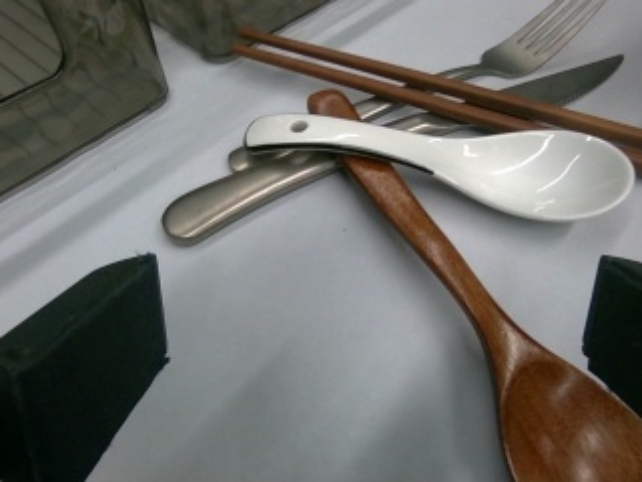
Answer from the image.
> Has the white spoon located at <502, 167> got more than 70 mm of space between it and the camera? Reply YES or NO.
YES
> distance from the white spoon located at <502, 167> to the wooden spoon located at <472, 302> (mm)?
59 mm
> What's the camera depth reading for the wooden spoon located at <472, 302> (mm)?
123 mm
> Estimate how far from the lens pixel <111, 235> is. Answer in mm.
149 mm
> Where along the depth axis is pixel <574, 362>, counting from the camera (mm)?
128 mm
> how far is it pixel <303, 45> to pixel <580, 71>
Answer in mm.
133 mm
